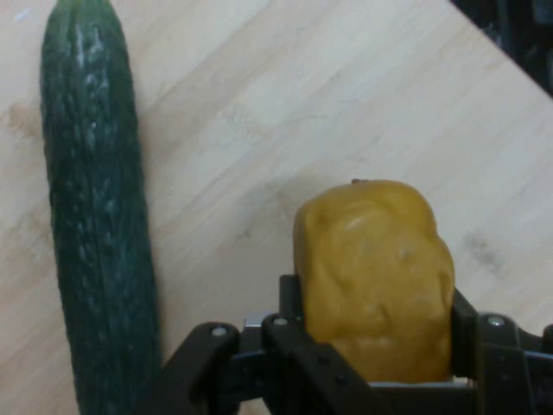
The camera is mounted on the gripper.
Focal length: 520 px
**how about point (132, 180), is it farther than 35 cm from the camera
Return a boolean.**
false

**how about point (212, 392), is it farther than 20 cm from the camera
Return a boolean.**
false

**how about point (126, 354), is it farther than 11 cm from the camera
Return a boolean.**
true

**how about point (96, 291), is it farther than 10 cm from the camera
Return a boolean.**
true

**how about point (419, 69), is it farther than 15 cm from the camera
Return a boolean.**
true

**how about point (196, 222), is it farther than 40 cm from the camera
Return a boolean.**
false

